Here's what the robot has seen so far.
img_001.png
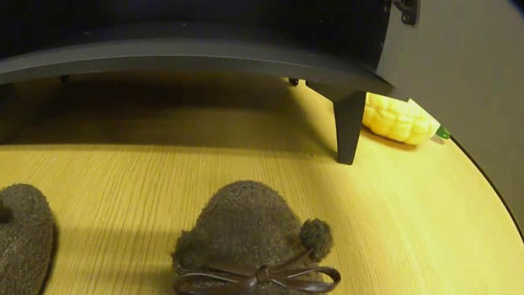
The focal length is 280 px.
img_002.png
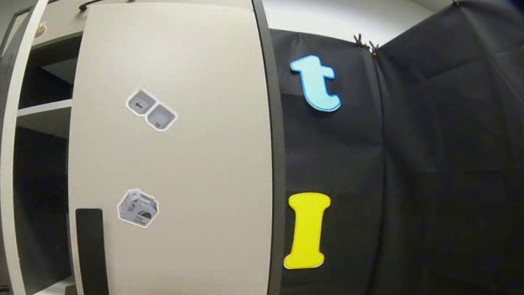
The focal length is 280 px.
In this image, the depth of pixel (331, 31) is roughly 1.22 metres.
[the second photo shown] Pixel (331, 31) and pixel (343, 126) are 0.58 metres apart.
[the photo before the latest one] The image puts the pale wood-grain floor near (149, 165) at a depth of 0.25 metres.
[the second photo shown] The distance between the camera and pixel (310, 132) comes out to 1.03 metres.
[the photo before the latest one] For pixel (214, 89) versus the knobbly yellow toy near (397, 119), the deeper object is pixel (214, 89).
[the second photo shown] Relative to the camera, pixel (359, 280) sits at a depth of 0.93 metres.
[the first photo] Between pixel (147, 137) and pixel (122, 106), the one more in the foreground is pixel (147, 137).
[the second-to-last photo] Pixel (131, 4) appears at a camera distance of 0.43 metres.
